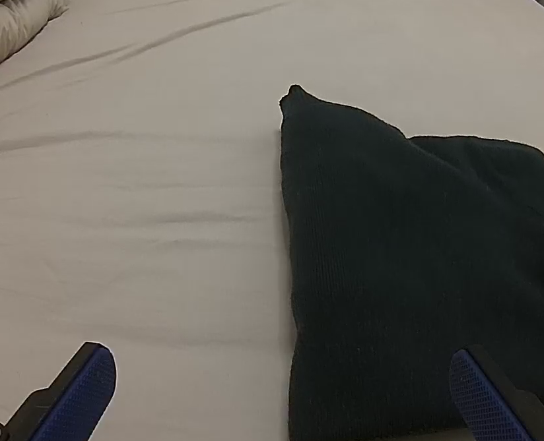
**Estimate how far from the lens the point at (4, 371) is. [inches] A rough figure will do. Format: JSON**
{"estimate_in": 9}

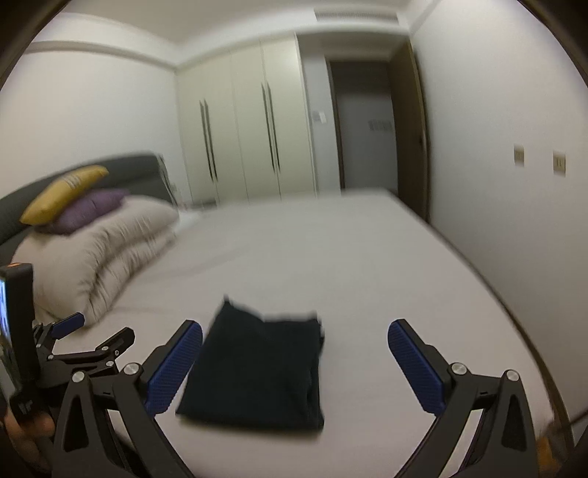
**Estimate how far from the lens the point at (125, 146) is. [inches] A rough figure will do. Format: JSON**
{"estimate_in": 59}

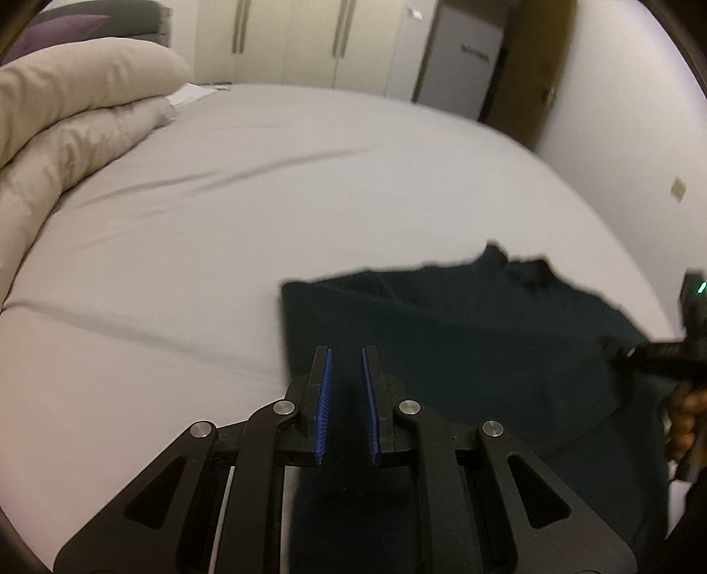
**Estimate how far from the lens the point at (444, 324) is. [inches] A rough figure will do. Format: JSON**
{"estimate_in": 8}

